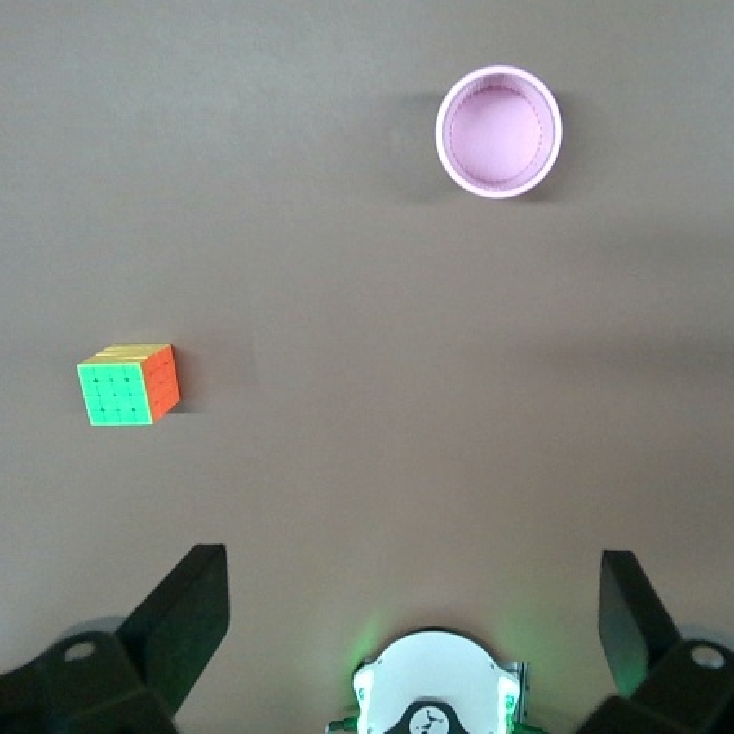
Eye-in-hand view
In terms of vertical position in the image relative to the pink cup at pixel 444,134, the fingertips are further down.
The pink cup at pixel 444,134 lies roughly 0.371 metres from the fingertips.
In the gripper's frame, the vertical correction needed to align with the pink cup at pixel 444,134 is 0.193 metres up.
